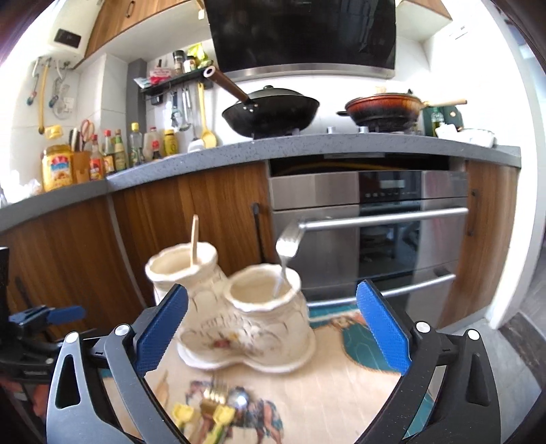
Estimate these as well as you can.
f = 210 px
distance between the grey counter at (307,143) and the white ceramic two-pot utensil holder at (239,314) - 14 inches
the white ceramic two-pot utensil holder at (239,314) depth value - 7 inches
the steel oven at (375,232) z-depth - 19 inches
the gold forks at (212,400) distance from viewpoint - 7 inches
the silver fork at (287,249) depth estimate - 9 inches
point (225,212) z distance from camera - 19 inches
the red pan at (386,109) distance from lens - 22 inches
